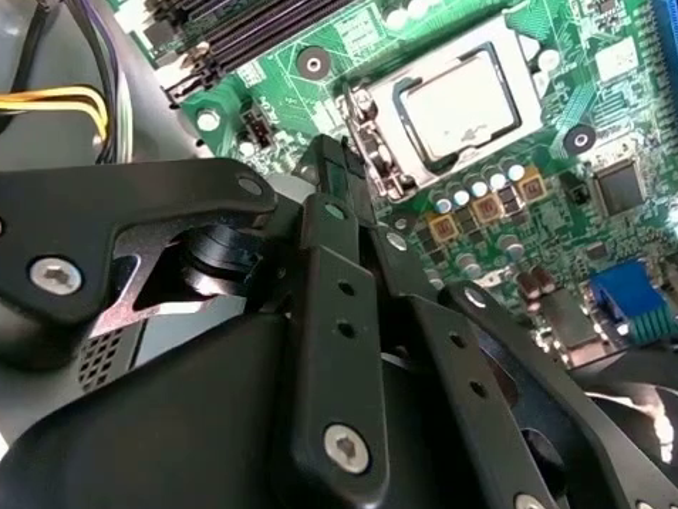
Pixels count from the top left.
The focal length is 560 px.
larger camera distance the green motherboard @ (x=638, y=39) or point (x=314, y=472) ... green motherboard @ (x=638, y=39)
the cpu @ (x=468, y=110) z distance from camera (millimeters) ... 199
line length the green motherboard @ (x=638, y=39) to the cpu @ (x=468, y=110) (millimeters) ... 63
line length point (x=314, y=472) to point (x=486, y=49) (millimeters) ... 167
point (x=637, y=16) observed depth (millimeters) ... 192
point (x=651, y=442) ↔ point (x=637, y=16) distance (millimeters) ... 143
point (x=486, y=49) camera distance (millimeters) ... 190
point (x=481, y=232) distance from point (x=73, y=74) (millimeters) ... 172
